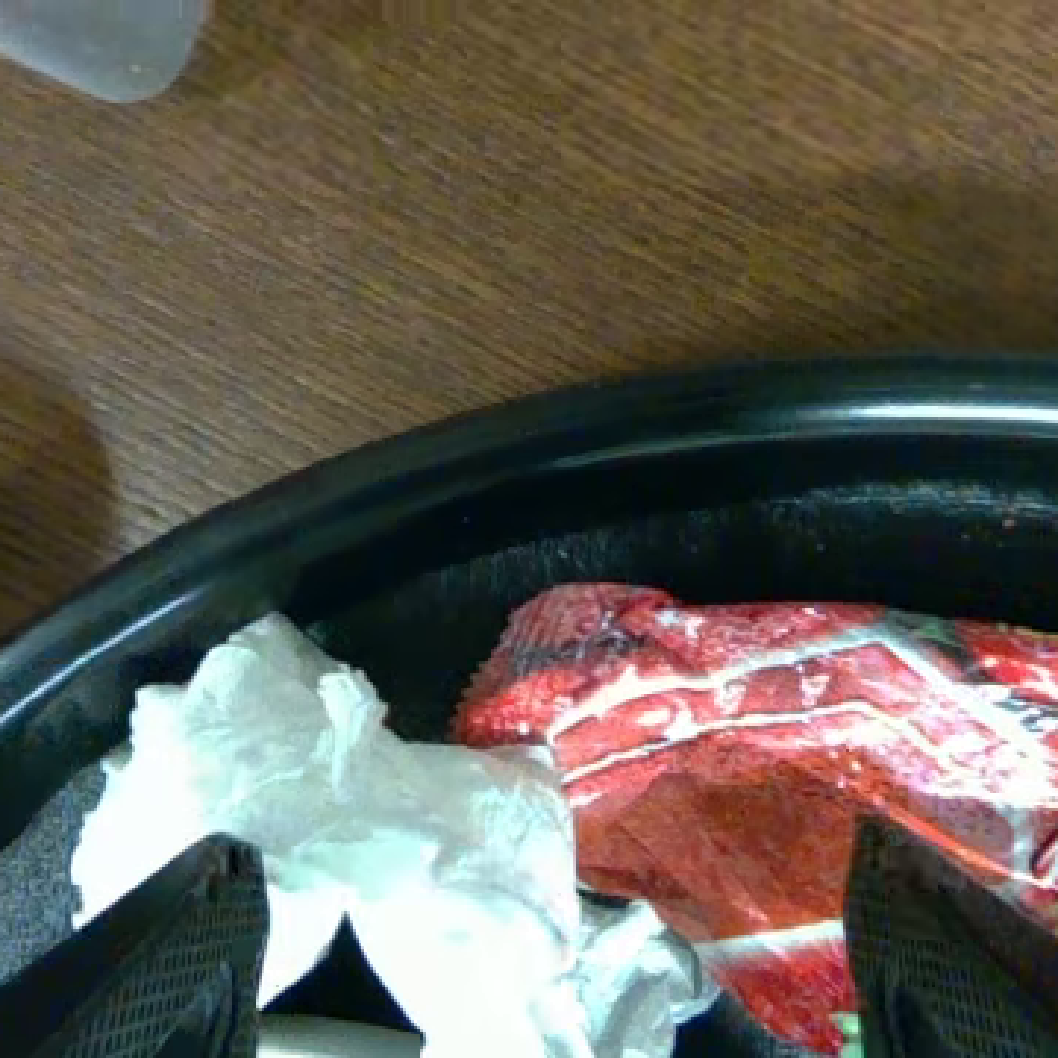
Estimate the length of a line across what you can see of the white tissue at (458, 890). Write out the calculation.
True span ≈ 7.7 cm
Opposite edges: (123, 746), (712, 999)
Apparent span = √((712 − 123)² + (999 − 746)²) = 641 px
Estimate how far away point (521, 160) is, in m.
0.12
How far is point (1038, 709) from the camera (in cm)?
10.6
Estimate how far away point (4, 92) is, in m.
0.13
